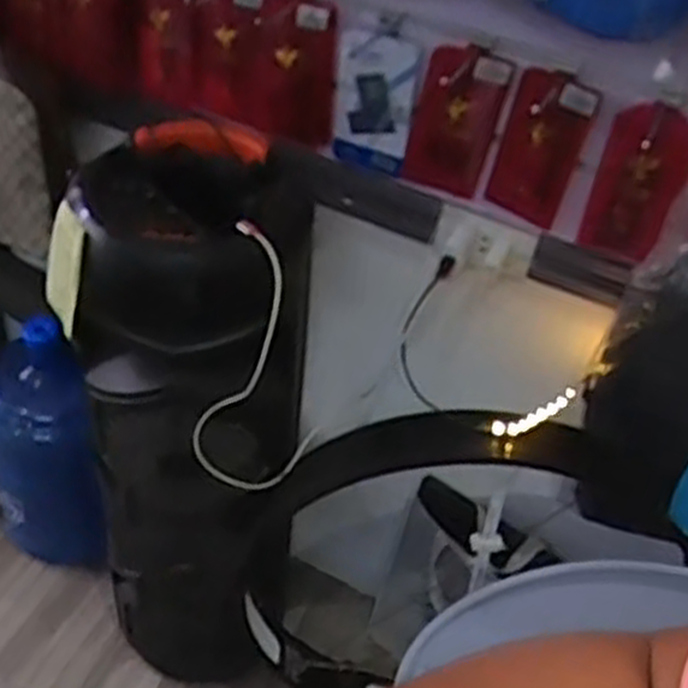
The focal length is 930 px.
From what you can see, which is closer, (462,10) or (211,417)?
(462,10)

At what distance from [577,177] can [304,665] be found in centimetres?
76.6

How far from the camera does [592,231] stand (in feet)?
3.231

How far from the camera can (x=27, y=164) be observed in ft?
3.611

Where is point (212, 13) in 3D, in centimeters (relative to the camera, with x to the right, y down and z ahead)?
(-13.5, -33.8, 95.4)

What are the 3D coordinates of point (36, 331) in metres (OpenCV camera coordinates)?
(-0.444, -0.018, 1.321)

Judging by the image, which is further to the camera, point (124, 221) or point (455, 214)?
point (455, 214)

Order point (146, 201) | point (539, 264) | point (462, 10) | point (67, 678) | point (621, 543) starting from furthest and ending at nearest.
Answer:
point (67, 678)
point (621, 543)
point (539, 264)
point (146, 201)
point (462, 10)

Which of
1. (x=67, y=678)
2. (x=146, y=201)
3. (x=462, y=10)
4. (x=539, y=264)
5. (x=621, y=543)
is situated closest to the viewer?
(x=462, y=10)

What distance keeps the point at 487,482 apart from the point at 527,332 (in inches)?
10.35

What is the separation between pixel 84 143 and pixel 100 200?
0.806 ft

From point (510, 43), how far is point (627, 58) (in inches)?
4.08

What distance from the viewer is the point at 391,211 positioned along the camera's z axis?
3.490ft

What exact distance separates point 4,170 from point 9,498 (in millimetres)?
587

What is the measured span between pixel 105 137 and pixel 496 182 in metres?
0.472

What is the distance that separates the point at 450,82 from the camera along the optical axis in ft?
2.858

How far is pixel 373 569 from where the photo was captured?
5.105 feet

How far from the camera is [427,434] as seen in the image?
41.24 inches

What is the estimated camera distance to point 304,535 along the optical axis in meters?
1.552

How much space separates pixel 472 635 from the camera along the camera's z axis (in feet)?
3.834

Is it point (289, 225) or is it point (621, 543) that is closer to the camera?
point (289, 225)

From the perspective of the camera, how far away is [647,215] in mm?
962

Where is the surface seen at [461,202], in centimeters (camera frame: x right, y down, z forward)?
(12.7, -15.3, 101.9)
